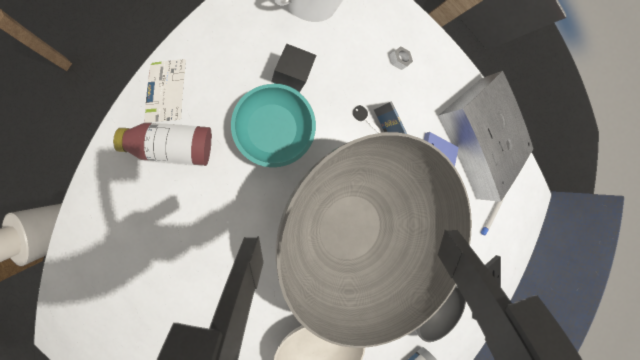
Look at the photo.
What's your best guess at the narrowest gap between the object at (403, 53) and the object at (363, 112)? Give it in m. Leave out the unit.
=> 0.096
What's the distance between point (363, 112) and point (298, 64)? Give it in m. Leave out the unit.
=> 0.117
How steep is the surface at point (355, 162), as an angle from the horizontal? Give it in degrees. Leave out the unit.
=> 54
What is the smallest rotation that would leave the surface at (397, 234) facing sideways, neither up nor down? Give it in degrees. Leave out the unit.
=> 48
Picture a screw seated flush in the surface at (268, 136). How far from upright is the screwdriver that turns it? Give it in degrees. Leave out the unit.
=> 0
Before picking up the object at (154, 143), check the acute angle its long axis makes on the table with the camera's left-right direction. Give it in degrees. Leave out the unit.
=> 5
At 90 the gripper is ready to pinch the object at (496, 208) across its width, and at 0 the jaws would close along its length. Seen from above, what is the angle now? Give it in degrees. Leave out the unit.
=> 48
